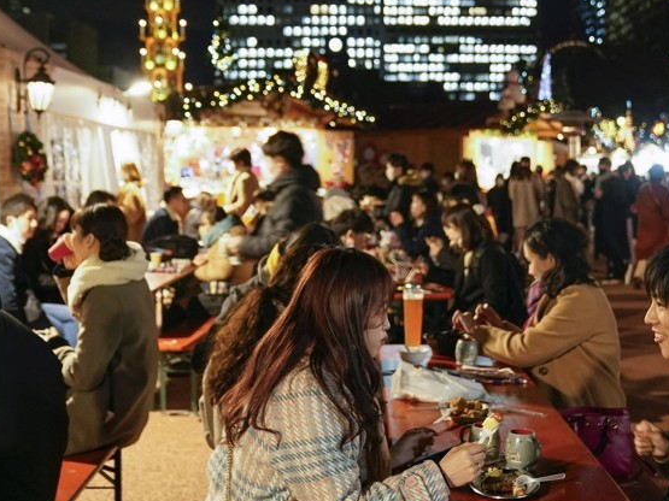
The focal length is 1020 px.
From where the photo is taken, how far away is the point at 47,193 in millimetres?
11425

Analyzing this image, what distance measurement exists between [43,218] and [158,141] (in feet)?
32.5

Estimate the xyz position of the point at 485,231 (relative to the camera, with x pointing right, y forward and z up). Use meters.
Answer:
(1.04, 6.99, 0.13)

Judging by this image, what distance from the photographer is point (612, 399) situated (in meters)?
4.35

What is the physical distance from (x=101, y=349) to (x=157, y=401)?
3213 mm

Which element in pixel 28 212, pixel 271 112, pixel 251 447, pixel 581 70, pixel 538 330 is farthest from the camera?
pixel 581 70

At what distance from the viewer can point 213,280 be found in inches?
330

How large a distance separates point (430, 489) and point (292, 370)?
0.47m

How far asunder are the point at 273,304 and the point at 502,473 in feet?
2.98

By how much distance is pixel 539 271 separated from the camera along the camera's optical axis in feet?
14.7

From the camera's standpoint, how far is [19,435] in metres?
3.04

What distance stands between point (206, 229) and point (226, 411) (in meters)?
8.73

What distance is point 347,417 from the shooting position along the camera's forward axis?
250 centimetres

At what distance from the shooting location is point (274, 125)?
1807 cm

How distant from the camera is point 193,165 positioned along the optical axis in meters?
18.0

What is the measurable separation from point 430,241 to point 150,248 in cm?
281

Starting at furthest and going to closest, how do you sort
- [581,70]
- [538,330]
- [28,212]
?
[581,70] → [28,212] → [538,330]

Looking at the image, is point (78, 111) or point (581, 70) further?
point (581, 70)

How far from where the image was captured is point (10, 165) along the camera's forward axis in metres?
10.5

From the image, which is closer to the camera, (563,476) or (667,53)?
(563,476)

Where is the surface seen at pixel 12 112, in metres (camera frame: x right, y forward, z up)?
(-3.25, 10.60, 1.40)

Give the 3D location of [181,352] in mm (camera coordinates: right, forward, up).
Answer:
(-1095, 7443, -732)

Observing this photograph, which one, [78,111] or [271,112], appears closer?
[78,111]
